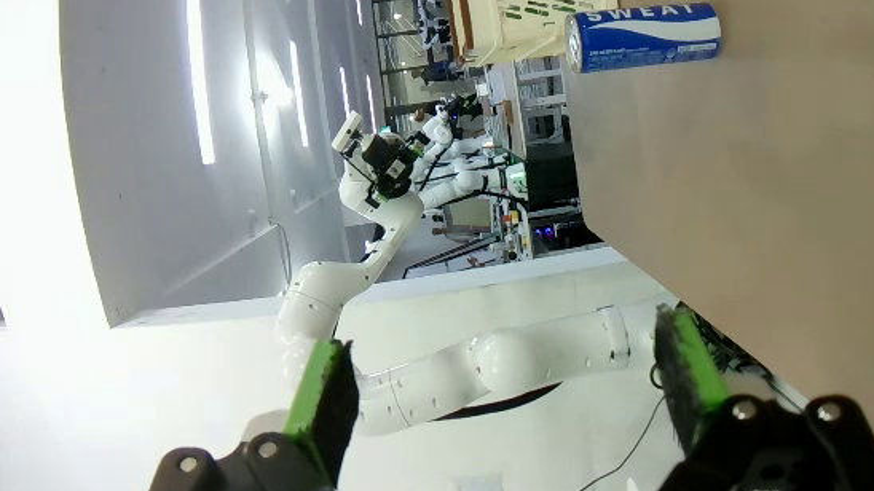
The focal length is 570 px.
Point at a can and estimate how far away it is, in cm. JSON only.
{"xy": [625, 37], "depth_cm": 45.7}
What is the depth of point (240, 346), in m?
1.841
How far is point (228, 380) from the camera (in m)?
1.859
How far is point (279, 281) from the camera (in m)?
3.937
